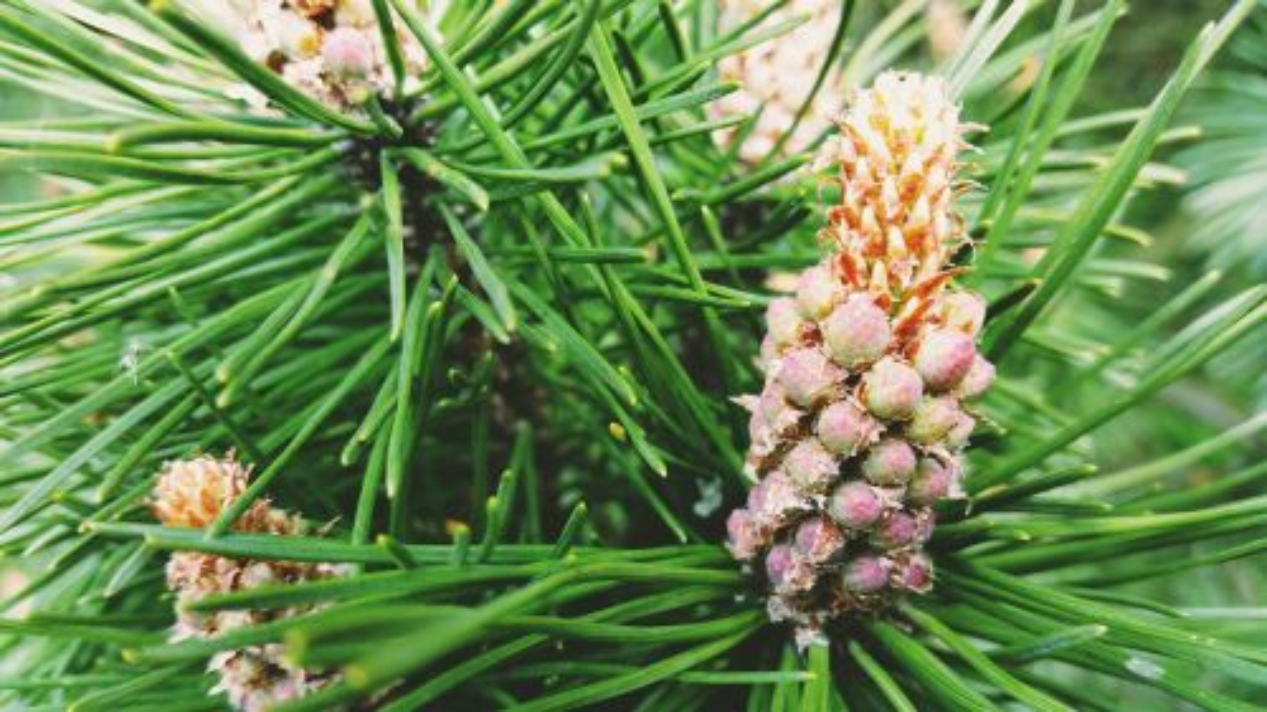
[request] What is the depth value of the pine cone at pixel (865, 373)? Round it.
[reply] I'd say 16 cm.
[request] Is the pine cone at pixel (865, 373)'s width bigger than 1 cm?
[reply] yes
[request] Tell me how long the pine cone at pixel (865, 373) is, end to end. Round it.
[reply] I'd put the pine cone at pixel (865, 373) at 5 cm.
